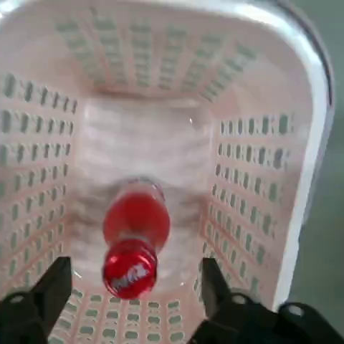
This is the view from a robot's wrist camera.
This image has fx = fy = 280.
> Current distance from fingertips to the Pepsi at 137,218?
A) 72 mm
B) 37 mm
B)
